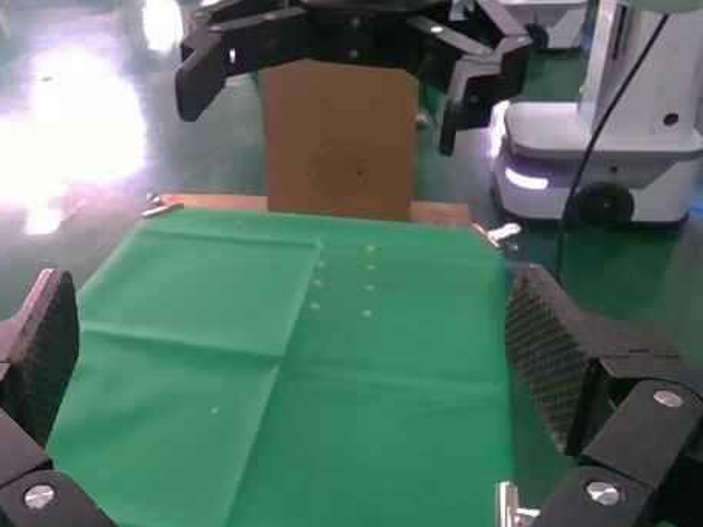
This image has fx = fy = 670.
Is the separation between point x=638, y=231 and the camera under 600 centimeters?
Yes.
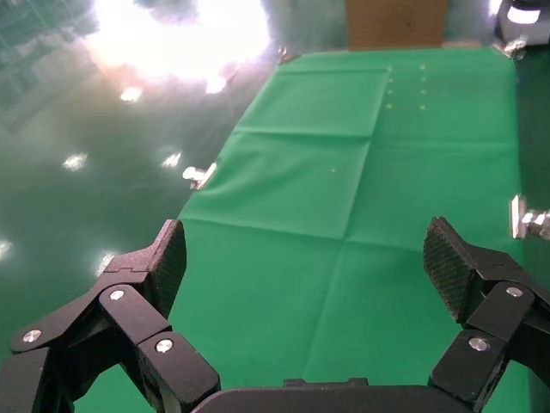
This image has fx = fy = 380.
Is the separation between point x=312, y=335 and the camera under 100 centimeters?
Yes.
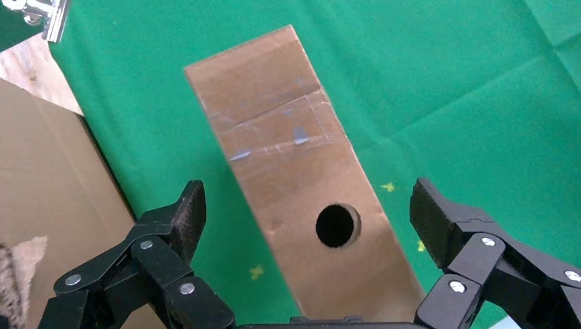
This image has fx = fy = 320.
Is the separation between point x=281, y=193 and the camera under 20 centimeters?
Yes.
